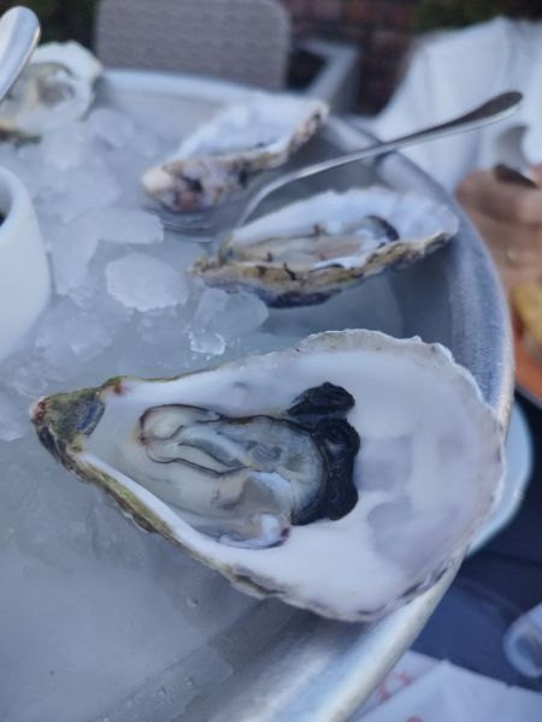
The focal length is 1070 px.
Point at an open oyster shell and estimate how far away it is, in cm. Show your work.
Position in the image: (298, 465)
Opposite edges: (41, 439), (500, 483)
Apparent span = sqrt((500 - 41)^2 + (483 - 439)^2) = 461 px
True span ≈ 9.4 cm
Distance = focal length * true span / apparent span = 1070 * 9.4 / 461 = 21.8 cm
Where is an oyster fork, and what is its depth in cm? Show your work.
Position in the image: (261, 191)
Opposite edges: (168, 228), (522, 98)
Apparent span = sqrt((522 - 168)^2 + (228 - 98)^2) = 377 px
True span ≈ 11.0 cm
Distance = focal length * true span / apparent span = 1070 * 11.0 / 377 = 31.2 cm
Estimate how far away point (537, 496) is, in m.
0.390
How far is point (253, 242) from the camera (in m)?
0.293
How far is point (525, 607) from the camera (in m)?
0.359
